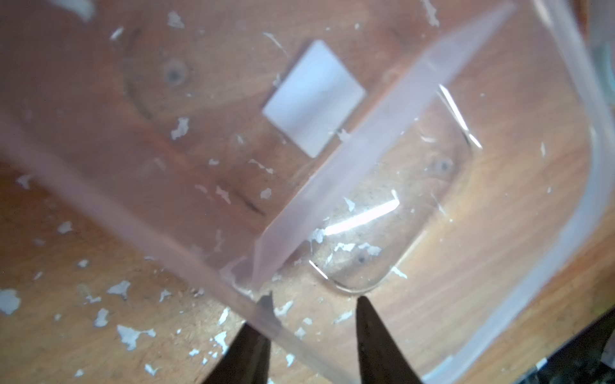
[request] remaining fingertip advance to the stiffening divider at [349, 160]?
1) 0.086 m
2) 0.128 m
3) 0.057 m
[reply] 3) 0.057 m
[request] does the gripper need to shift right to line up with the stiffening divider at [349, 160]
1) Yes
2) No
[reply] 1) Yes
